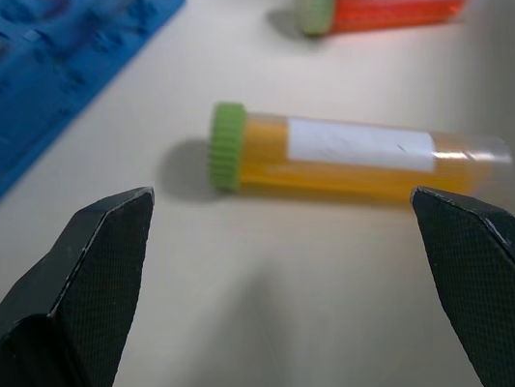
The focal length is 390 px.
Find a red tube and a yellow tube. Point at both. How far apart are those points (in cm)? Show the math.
Red tube: at (388, 2), depth ≈ 21.7 cm
Yellow tube: at (354, 157), depth ≈ 14.5 cm
Gap across the image ≈ 9.9 cm
Depth gap = 21.7 − 14.5 = 7.2 cm
Straight-line distance = √(gap across the image² + depth gap²) = √(9.9² + 7.2²) = 12.2 cm
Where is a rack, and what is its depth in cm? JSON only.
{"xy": [26, 68], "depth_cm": 15.1}
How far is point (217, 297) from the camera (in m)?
0.131
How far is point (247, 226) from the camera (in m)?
0.147
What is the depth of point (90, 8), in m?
0.174
